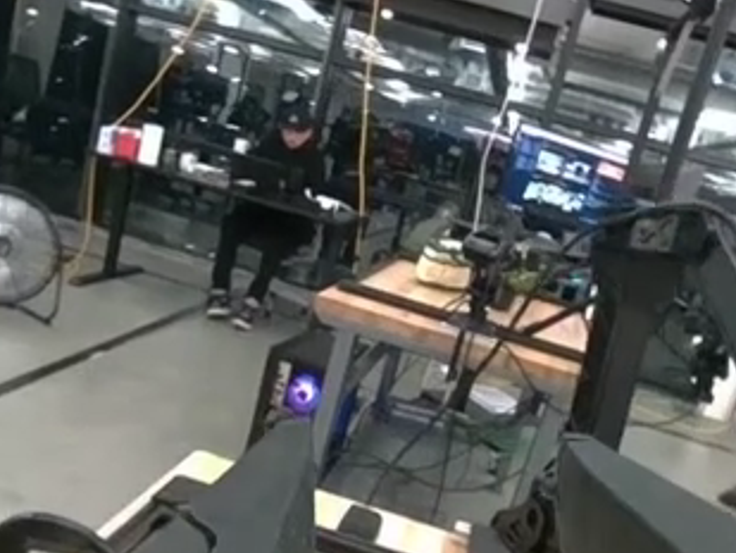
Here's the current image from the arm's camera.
camera range to the surface at (627, 358) (m): 0.66
camera range to the surface at (444, 134) (m): 4.64
camera range to the surface at (522, 44) (m): 4.61
